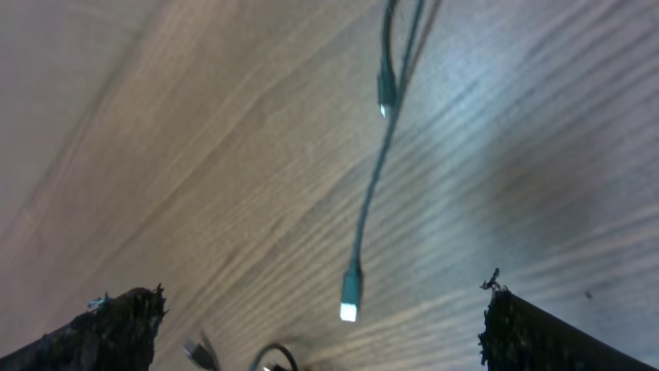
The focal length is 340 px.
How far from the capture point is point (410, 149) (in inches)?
9.76

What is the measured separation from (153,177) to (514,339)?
0.388 metres

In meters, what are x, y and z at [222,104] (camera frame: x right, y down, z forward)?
(-0.100, -0.076, 0.322)

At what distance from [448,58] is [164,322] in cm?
41.8

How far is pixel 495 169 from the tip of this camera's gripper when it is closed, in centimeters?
17.8

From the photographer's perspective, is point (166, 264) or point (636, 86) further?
point (166, 264)

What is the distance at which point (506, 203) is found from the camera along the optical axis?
0.735ft

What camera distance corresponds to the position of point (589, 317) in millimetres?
211

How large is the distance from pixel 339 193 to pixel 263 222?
86mm

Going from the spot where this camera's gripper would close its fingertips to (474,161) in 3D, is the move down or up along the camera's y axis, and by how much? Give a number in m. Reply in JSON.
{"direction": "up", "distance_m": 0.050}

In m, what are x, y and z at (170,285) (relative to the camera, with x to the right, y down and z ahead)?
(-0.184, 0.120, 0.391)

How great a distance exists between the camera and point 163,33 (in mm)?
346

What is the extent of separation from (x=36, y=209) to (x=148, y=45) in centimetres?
35.5

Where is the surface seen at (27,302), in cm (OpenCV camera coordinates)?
(-51.1, 20.3, 56.5)

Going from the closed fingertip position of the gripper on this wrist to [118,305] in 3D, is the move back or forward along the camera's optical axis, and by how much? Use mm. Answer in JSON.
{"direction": "back", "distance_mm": 18}

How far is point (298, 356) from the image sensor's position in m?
0.319

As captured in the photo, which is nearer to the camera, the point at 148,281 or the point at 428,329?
the point at 428,329

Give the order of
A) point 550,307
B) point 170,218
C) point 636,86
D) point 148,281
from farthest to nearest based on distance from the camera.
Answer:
point 148,281 > point 170,218 > point 550,307 > point 636,86

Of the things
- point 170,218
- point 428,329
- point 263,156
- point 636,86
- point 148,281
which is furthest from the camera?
point 148,281

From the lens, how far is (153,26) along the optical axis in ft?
1.153

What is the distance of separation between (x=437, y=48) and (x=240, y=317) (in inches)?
12.17

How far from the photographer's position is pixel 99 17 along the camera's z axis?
1.059 ft

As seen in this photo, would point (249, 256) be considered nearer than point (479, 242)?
No

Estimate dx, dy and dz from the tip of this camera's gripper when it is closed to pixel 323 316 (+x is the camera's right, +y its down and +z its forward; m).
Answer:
(-0.002, 0.085, 0.206)

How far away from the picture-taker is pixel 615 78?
19.1 centimetres

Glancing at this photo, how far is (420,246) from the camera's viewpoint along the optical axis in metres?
0.254

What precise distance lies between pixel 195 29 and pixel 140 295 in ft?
1.024
